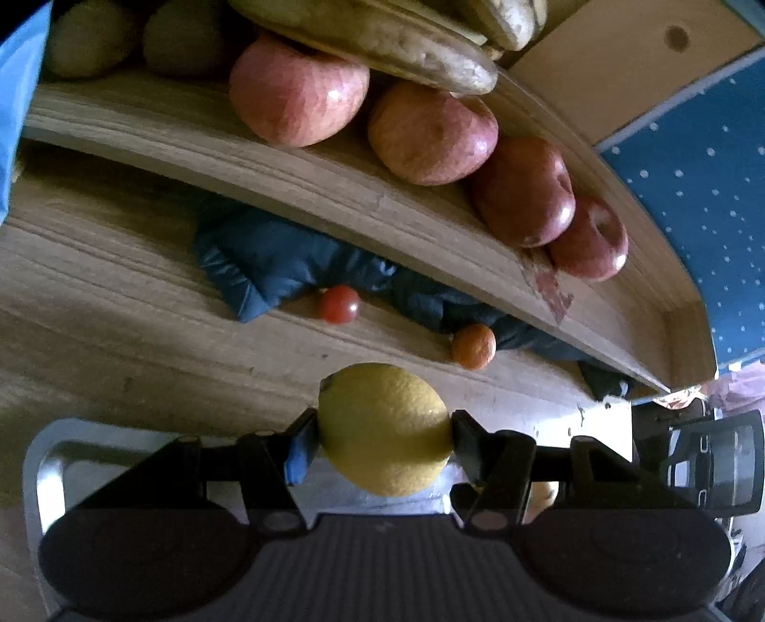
Prompt: Smaller in real life: the yellow lemon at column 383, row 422 or the small red tomato at column 338, row 305?
A: the small red tomato
B: the yellow lemon
Response: A

Prompt: Taking the small red tomato at column 338, row 305 as the fixed target, in which direction, right or left, must the small orange fruit at column 474, row 344 travel within the frame?
A: right
B: left
Response: B

Prompt: In the photo, compared with the yellow lemon, is the small red tomato at column 338, row 305 down or up?
A: down
B: up
Response: B

Prompt: Is the measured width of the small orange fruit at column 474, row 344 below 0.02 meters?
A: Yes
B: No
Response: B

Prompt: Against the yellow lemon as a reference, what is the depth of the small red tomato at column 338, row 305 relative to the camera? Select farther or closer.
A: closer
B: farther
Response: B

Prompt: Look at the yellow lemon. Is the small orange fruit at column 474, row 344 farther from the camera than that, or closer?
A: closer
B: farther
Response: B

